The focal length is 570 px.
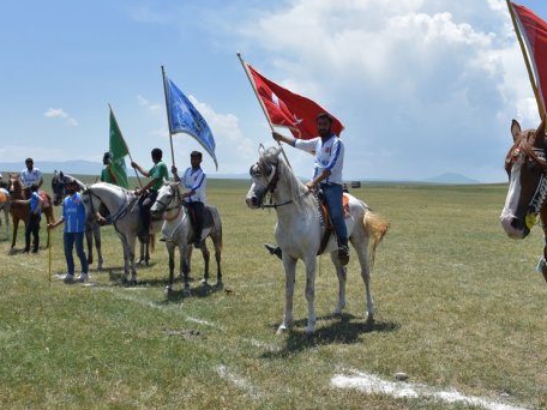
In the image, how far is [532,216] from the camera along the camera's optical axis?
4.76 metres

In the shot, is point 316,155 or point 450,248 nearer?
point 316,155

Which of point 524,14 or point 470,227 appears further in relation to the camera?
point 470,227

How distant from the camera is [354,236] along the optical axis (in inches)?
428

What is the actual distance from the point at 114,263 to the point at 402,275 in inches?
356

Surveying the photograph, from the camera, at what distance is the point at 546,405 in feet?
20.6

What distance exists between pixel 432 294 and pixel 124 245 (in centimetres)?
783

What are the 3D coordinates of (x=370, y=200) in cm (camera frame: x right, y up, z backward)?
(1147, 49, -6704)

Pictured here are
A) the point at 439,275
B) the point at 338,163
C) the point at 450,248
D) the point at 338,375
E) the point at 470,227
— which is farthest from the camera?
the point at 470,227

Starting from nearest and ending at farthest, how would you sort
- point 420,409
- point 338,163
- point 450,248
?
point 420,409 → point 338,163 → point 450,248

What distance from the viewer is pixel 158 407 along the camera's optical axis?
661cm

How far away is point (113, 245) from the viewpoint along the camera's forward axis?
23029 mm

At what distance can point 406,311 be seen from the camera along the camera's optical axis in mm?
11071

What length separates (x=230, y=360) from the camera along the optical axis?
820cm

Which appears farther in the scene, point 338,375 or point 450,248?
point 450,248

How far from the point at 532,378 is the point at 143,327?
6.29 metres

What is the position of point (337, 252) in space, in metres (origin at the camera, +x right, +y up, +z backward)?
(1.19, -0.88, -10.53)

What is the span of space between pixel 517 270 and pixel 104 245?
1524 cm

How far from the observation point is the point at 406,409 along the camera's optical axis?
6318mm

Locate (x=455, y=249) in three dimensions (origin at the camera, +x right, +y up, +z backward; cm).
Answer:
(671, -167, -2061)

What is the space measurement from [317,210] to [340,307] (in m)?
2.34

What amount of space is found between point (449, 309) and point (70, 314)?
7183 mm

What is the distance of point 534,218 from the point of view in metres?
4.77
